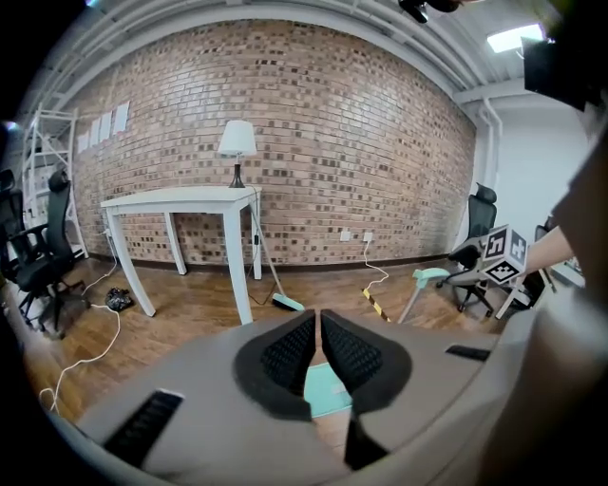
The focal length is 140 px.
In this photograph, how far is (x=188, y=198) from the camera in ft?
1.293

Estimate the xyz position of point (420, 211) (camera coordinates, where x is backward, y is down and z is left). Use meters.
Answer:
(-1.338, -0.303, -1.212)

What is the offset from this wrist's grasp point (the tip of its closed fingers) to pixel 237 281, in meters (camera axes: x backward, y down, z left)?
(-0.465, 0.136, 0.330)

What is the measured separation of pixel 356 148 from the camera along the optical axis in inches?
38.85

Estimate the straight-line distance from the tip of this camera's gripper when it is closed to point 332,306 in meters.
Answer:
0.948

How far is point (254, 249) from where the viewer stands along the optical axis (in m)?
1.033

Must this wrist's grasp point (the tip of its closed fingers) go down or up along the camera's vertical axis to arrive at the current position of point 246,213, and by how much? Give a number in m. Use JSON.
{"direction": "up", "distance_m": 0.245}

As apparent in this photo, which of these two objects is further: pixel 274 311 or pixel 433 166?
pixel 433 166

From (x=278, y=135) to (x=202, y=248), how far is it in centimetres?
105.3

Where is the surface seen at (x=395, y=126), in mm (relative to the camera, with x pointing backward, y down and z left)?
(-955, -990, -751)

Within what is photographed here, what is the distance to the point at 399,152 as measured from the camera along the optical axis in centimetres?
105.5

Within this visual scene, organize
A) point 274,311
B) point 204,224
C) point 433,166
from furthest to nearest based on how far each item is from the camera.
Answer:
point 433,166 > point 204,224 > point 274,311

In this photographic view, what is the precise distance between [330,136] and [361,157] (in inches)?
11.84

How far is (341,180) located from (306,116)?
547mm

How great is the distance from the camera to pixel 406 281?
4.092ft

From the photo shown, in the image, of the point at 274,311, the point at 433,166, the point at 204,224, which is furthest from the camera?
the point at 433,166

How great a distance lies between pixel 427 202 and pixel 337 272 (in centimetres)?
127.6

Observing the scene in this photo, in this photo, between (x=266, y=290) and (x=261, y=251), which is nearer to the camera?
(x=266, y=290)

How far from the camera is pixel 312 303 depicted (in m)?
0.955

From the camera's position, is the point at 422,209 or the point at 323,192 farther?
the point at 422,209

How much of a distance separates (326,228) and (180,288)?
50.29 inches

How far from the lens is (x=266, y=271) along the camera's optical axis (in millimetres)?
1213

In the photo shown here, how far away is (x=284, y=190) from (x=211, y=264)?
0.879 meters

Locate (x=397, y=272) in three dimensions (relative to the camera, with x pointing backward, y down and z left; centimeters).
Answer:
(-139.1, 37.3, -94.4)

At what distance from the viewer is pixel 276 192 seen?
1.000 m

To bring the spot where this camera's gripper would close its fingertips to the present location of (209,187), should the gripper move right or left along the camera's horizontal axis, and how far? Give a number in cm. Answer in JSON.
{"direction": "left", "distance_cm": 63.7}

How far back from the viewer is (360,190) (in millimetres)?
1123
